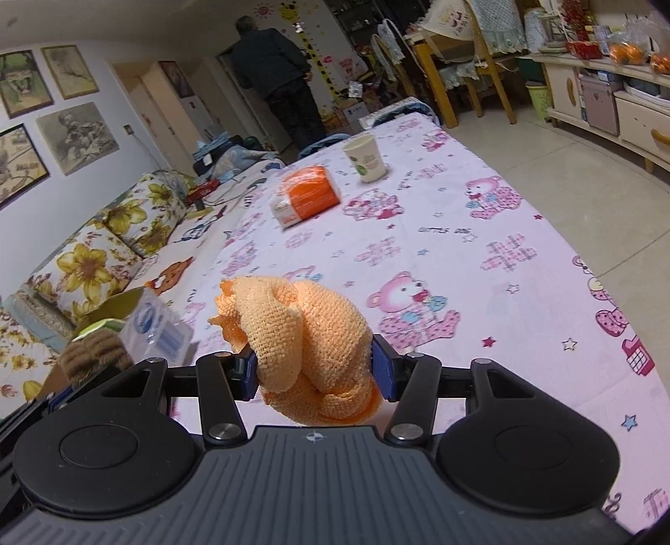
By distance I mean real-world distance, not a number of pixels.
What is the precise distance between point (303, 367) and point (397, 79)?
2.416 m

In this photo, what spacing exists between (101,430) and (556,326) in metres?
0.241

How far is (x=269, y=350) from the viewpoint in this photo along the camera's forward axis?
10.6 cm

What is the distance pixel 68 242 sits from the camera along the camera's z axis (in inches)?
34.77

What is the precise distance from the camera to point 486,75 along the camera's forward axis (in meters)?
1.320

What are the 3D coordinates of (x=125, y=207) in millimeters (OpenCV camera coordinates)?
(-861, -260, 1186)

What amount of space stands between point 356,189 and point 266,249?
0.185 metres

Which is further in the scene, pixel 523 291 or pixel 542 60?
pixel 542 60

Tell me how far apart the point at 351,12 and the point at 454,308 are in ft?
14.488

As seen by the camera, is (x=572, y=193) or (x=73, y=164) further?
(x=73, y=164)

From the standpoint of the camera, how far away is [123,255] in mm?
1086

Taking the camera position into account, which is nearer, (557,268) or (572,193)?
(557,268)

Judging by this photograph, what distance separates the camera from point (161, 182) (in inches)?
60.54

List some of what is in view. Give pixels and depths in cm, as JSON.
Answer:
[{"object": "tabletop", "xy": [482, 252], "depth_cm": 26.2}]

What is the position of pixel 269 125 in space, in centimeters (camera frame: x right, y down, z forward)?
(-66.3, -189.4, 389.1)

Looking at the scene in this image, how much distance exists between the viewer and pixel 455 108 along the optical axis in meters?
1.909

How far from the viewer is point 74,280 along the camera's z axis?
0.795 meters

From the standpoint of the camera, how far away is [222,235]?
0.985 m
